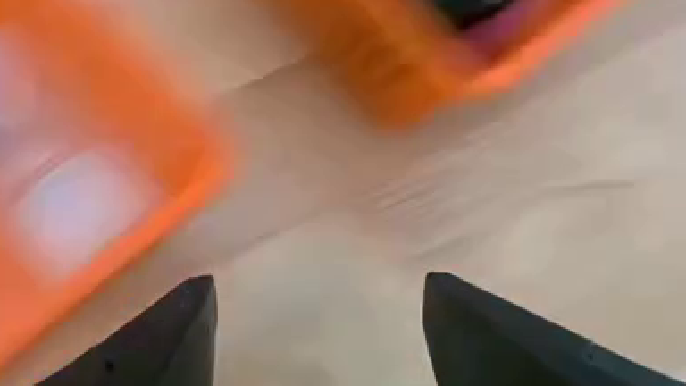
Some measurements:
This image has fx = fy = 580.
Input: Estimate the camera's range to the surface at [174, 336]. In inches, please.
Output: About 3.0 in from the camera.
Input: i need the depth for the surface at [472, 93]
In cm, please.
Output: Estimated at 13.6 cm.
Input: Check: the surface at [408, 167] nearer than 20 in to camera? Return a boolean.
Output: true
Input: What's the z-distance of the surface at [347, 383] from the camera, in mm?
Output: Approximately 160 mm.
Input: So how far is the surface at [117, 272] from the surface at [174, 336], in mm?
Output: My estimate is 87 mm.
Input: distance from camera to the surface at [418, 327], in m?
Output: Around 0.170 m.
